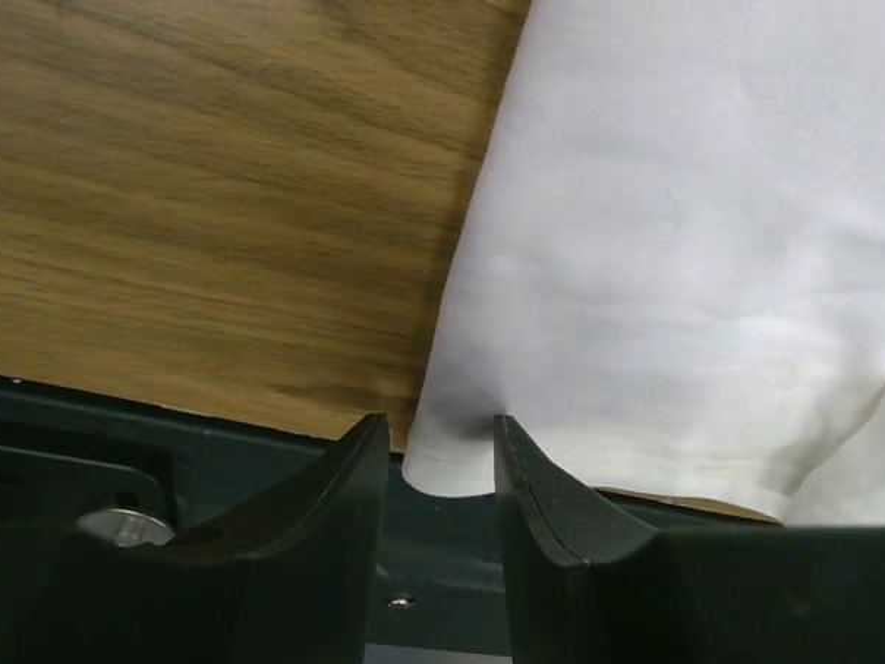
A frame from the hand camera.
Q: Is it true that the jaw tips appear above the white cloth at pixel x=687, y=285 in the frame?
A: no
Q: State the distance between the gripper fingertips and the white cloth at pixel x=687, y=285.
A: about 0.070 meters
